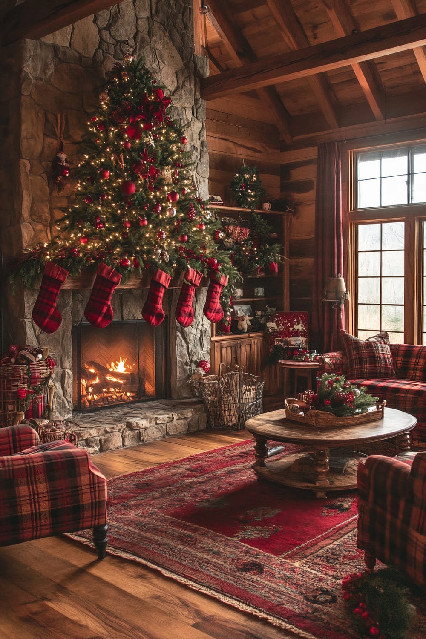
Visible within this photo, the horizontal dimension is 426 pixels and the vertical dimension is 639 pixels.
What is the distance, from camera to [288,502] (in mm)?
3619

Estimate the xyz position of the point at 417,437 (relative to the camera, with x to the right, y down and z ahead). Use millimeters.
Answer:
(1607, 930, 4707)

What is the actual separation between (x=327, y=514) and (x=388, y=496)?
982 mm

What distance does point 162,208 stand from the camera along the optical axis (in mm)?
4922

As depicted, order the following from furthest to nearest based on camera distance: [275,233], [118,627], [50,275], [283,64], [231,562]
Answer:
[275,233]
[283,64]
[50,275]
[231,562]
[118,627]

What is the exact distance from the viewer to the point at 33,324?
4.58 meters

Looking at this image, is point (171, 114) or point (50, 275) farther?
point (171, 114)

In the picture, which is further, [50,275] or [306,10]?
[306,10]

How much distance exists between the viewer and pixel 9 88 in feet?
15.2

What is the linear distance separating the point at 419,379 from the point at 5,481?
3.80m

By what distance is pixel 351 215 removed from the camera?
6520 mm

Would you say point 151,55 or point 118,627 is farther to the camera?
point 151,55

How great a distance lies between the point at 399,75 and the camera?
19.7 ft

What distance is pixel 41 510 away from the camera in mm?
2717

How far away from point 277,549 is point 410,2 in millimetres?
4746

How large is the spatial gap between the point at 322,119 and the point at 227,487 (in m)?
4.50

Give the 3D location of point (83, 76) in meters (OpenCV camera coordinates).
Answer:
(-1.07, -2.00, 4.92)

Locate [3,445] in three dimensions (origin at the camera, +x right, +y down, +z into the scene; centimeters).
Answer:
(-108, 65, 307)

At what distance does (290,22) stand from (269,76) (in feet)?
2.71

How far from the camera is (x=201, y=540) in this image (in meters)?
3.07

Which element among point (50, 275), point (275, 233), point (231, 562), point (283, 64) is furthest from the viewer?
point (275, 233)

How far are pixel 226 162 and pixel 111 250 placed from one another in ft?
8.17

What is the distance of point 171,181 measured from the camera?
511 centimetres
